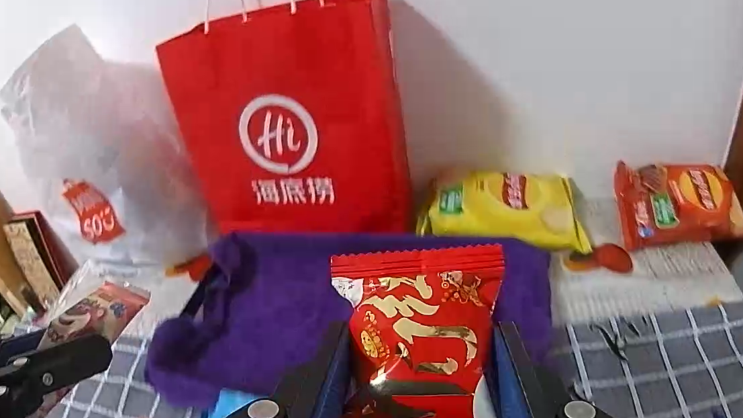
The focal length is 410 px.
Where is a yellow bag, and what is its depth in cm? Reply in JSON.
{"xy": [482, 204], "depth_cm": 44.7}
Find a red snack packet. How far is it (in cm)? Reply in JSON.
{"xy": [419, 404], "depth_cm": 10.0}
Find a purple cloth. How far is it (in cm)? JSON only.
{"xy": [266, 298], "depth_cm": 40.9}
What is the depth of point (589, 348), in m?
0.33
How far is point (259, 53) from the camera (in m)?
0.33
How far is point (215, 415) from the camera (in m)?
0.24
